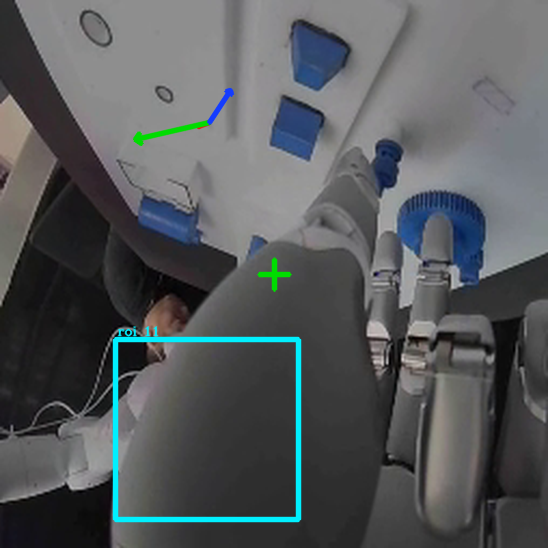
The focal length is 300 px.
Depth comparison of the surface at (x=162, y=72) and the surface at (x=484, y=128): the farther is the surface at (x=162, y=72).
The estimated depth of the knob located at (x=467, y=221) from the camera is 5.6 in.
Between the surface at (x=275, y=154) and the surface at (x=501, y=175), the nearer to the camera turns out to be the surface at (x=501, y=175).
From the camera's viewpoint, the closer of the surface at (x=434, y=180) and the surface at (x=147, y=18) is the surface at (x=147, y=18).
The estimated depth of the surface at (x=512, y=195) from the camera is 4.9 in.
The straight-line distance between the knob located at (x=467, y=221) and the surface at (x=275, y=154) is 4.7 in.
